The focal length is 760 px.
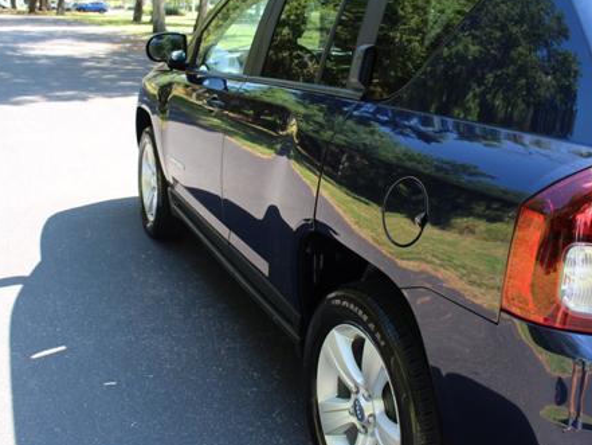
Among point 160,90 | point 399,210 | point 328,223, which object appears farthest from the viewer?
point 160,90

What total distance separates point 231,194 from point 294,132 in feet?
2.60

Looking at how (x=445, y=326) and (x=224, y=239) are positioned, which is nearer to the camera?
(x=445, y=326)

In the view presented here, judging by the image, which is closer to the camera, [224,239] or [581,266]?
[581,266]

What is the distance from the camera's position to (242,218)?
11.6ft

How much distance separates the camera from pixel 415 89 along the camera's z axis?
240 centimetres

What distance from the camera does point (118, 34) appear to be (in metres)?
33.8

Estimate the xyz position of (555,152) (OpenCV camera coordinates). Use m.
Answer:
(0.64, -0.17, 1.90)

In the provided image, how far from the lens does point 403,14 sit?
2.62m

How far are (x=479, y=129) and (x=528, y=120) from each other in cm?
14

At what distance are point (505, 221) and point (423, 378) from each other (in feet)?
1.92

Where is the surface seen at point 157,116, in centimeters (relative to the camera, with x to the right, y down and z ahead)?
(-94, -72, 507)

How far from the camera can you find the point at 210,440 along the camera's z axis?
3.12m

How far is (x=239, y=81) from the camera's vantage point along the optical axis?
3734 millimetres

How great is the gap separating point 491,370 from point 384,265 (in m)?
0.49

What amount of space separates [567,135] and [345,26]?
129cm

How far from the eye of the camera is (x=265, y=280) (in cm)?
333

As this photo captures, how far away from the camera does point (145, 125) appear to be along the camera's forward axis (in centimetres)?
576

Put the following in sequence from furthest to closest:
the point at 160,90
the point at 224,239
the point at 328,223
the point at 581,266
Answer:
the point at 160,90
the point at 224,239
the point at 328,223
the point at 581,266

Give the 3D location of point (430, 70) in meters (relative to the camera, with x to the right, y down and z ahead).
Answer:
(0.42, -0.48, 2.37)

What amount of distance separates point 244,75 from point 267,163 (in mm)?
764

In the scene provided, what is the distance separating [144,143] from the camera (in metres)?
5.65
